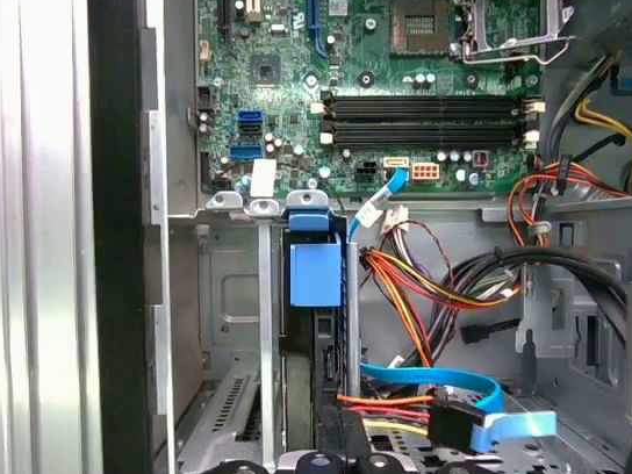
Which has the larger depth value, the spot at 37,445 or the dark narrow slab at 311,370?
The spot at 37,445
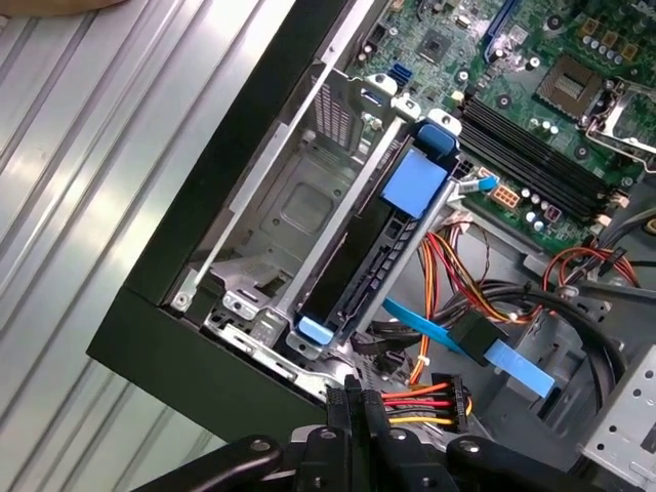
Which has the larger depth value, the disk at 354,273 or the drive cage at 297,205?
The drive cage
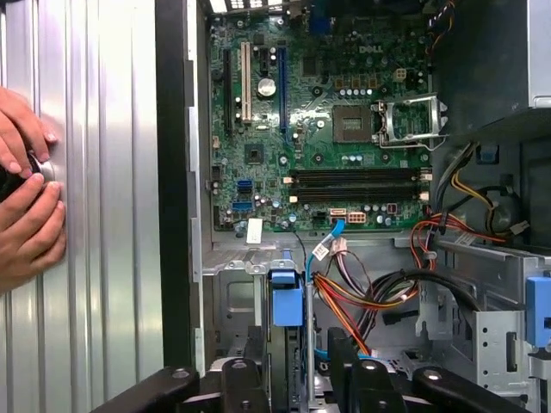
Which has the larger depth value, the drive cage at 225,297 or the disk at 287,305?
The drive cage
